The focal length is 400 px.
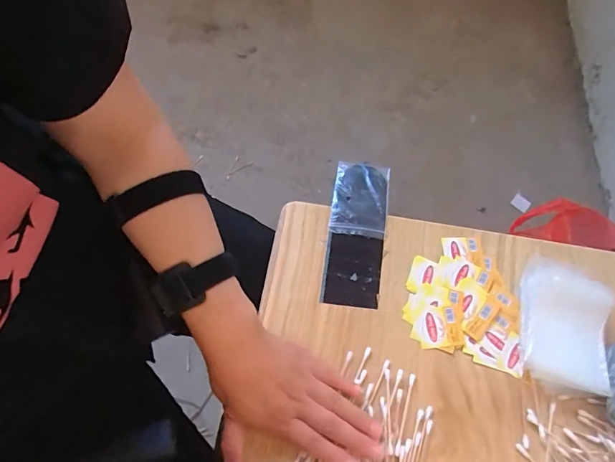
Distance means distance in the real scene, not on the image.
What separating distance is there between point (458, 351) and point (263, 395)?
0.196 meters

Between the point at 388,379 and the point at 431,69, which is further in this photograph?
the point at 431,69

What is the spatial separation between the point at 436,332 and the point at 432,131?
894 millimetres

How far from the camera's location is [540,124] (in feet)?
4.313

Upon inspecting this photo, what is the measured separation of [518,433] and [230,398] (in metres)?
0.263

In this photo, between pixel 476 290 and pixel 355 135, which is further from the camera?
pixel 355 135

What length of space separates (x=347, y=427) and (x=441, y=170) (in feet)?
3.175

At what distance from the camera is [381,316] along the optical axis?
0.409 metres

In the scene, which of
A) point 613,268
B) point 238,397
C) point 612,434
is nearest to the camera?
point 238,397

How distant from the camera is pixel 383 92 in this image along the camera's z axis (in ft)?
4.200

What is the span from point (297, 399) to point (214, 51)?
53.83 inches

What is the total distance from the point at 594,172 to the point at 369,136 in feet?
2.217

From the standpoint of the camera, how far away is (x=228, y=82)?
53.70 inches

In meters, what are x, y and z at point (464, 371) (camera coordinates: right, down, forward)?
(0.152, 0.136, 0.390)

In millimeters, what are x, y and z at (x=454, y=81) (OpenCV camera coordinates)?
(487, -494, 1331)

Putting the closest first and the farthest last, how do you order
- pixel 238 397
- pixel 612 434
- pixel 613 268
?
pixel 238 397, pixel 612 434, pixel 613 268

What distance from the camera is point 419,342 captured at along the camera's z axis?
40.0 cm

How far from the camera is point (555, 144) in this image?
4.158 ft

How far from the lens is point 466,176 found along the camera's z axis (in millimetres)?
1163

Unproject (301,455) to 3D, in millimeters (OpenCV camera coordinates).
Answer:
(-5, 195, 351)

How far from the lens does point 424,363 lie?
0.390m

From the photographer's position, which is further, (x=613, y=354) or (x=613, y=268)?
(x=613, y=268)

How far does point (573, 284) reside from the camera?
40.0cm
